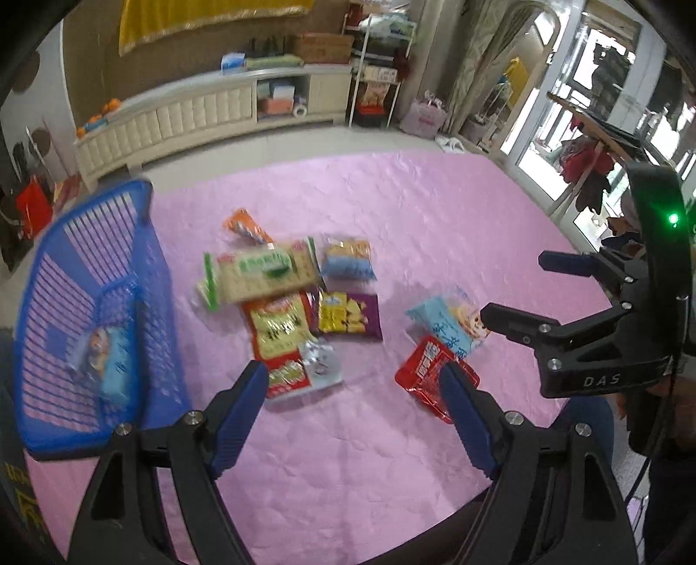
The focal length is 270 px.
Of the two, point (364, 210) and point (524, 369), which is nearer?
point (524, 369)

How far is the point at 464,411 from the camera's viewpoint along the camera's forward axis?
0.082m

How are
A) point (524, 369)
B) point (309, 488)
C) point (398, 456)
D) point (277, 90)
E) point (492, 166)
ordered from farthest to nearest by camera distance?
point (277, 90) → point (492, 166) → point (524, 369) → point (398, 456) → point (309, 488)

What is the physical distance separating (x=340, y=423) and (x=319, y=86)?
1654 mm

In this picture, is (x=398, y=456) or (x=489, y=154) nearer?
(x=398, y=456)

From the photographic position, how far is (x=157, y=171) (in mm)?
1036

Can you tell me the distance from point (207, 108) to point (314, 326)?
4.748 ft

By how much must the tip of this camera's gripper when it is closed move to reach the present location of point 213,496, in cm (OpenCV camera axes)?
(-3.3, 1.4, -8.8)

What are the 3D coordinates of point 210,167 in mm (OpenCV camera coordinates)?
(-702, -621, 1086)

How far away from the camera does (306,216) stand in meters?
0.360

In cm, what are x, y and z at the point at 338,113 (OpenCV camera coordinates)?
(-8.2, -114.0, 142.4)

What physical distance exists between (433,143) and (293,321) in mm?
1801

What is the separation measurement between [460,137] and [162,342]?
2153 mm

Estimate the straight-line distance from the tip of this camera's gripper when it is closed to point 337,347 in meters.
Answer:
0.136

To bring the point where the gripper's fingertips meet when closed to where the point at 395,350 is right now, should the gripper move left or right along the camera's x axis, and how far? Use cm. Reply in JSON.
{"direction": "right", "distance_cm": 4.6}

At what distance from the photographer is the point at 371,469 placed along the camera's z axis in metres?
0.204

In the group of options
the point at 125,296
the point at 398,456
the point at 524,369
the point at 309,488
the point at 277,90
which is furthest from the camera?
the point at 277,90

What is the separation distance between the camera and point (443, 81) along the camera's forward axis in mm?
1359

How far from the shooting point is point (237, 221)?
0.306 metres

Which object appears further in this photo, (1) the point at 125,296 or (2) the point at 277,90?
(2) the point at 277,90

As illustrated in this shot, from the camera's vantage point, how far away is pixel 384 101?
4.653ft

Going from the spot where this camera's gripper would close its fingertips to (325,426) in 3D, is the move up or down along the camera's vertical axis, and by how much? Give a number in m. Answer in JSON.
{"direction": "down", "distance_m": 0.087}

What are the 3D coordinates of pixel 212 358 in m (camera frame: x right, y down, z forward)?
(-0.139, 0.066, 0.234)

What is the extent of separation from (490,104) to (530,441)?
272.6 cm

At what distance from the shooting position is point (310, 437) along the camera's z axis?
212 mm

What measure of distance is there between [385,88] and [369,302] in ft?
5.459

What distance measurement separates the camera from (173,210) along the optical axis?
333 mm
